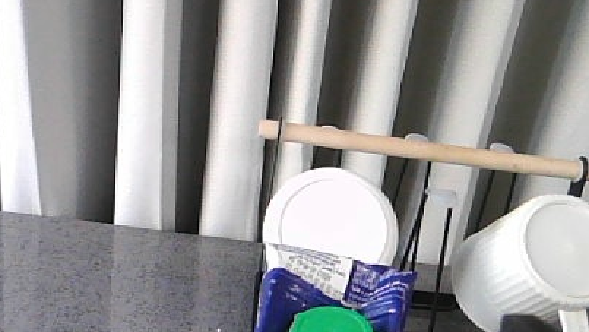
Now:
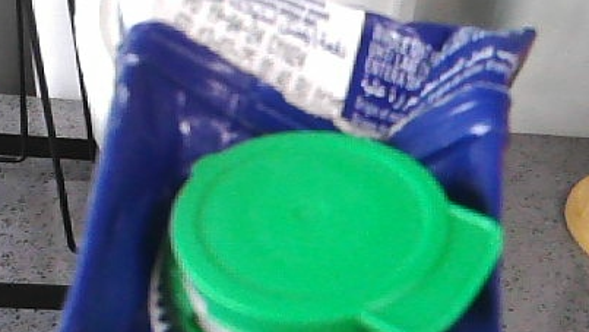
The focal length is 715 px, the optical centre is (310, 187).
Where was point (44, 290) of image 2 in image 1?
out of view
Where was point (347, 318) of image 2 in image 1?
moved
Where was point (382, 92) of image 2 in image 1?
moved
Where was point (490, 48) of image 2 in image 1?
moved
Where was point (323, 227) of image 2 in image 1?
moved
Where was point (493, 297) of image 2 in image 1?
on the gripper
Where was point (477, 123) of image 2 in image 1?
moved
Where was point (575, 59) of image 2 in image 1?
out of view
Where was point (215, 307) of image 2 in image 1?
moved
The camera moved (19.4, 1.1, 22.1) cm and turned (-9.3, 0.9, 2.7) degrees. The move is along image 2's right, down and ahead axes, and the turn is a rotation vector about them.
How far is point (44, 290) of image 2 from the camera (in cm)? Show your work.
Same point in image 1: out of view, so can't triangulate
Depth ≈ 32.9 cm
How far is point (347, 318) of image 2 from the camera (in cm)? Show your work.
Same point in image 1: it moved, so can't triangulate
Depth ≈ 6.6 cm
